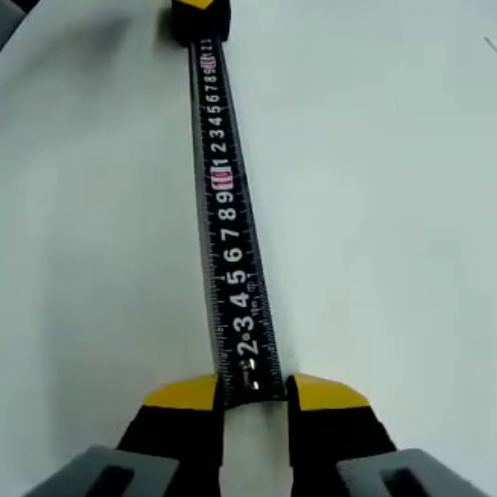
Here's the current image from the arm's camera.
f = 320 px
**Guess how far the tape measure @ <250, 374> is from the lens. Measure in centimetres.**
11.3 cm.

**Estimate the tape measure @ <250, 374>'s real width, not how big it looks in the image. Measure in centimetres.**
2.4 cm.

